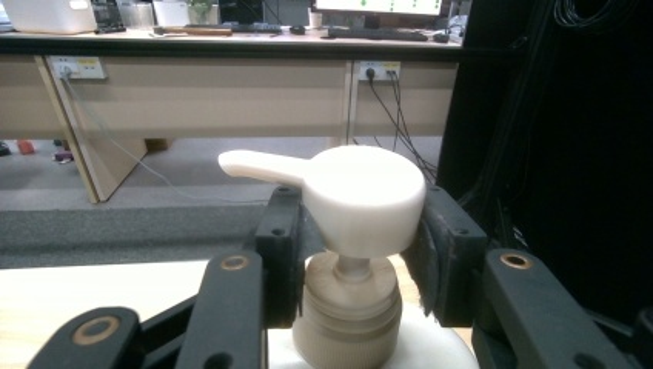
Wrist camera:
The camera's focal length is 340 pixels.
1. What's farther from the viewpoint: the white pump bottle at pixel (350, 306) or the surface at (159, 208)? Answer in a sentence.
Between the white pump bottle at pixel (350, 306) and the surface at (159, 208), the more distant from the lens is the surface at (159, 208).
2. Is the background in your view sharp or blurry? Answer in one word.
Blurry
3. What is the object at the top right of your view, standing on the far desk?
It is a monitor with its screen lit up.
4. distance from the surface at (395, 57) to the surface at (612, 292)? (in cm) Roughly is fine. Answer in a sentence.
The vector from the surface at (395, 57) to the surface at (612, 292) has a length of 90 cm.
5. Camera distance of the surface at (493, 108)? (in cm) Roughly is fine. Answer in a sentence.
The camera sees the surface at (493, 108) at a depth of 108 cm.
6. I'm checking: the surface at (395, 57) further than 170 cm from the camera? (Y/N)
N
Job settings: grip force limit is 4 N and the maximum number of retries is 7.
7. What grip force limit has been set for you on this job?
4 N
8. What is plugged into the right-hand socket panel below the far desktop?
A black plug with a dark cable is plugged into it.
